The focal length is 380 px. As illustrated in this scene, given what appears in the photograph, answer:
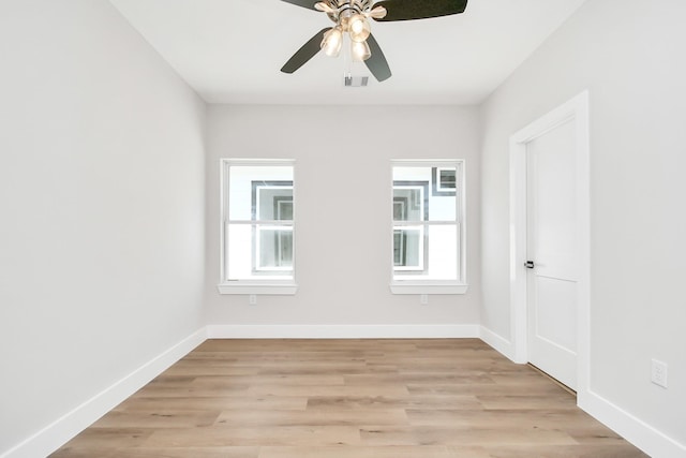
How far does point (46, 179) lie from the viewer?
77.0 inches

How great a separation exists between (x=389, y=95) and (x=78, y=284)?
3.26 m

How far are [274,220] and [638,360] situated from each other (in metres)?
3.47

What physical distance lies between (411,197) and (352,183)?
0.73m

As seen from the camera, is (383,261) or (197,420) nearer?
(197,420)

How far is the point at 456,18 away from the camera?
2664 millimetres

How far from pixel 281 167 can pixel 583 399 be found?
3.54 metres

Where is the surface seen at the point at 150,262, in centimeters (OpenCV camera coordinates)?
(-153, 26, 303)

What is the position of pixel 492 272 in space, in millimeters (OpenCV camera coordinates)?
(1569, 461, 4004)

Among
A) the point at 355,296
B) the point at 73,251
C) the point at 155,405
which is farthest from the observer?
the point at 355,296

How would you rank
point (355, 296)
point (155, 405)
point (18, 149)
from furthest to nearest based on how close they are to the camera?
point (355, 296) > point (155, 405) > point (18, 149)

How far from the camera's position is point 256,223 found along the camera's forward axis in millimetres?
4441

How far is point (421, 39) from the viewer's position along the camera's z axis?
2.94 meters

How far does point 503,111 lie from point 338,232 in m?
2.11

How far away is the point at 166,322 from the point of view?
3.34 m

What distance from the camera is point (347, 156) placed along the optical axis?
4.37 metres

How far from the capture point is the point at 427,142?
4391mm

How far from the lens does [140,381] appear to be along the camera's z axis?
9.40 ft

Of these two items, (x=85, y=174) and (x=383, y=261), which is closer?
(x=85, y=174)

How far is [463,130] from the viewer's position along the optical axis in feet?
14.5

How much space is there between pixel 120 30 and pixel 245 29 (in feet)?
2.76

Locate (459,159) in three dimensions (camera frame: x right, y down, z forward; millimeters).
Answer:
(1346, -806, 4414)
